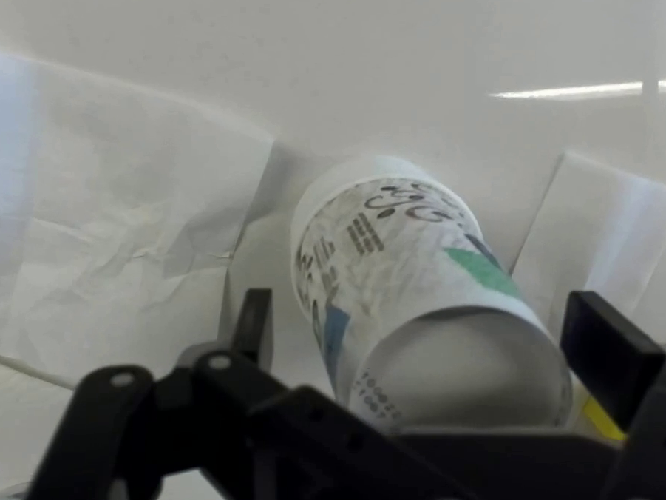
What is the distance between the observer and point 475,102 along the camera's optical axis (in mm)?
286

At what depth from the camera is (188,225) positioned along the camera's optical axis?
0.943 ft

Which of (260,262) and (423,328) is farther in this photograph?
(260,262)

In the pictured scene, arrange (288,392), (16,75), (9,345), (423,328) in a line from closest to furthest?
(288,392)
(423,328)
(16,75)
(9,345)

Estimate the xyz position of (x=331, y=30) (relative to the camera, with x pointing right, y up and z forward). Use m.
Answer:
(-0.001, 0.110, 0.270)

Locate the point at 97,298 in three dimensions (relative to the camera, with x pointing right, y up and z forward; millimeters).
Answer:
(-129, -27, 293)

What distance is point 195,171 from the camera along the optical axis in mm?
278

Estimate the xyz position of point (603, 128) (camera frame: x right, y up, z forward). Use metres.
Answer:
(0.144, 0.065, 0.295)

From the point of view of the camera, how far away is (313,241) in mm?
221

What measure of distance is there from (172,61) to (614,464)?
0.844 ft

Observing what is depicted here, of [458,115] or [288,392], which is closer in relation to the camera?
[288,392]

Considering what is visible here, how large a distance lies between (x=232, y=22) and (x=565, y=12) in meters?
0.167

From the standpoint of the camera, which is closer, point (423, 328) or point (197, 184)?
point (423, 328)

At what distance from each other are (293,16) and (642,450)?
0.798ft

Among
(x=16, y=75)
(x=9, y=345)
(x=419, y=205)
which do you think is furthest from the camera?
(x=9, y=345)

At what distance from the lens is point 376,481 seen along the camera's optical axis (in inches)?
2.93

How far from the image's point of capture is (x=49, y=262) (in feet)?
0.944

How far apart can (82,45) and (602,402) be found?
0.268m

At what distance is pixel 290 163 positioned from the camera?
288 millimetres

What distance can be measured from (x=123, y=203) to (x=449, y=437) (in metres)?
0.236

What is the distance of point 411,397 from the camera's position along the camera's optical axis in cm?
14.7

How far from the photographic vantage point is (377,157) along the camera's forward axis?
0.288 metres

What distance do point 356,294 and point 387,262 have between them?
14 millimetres
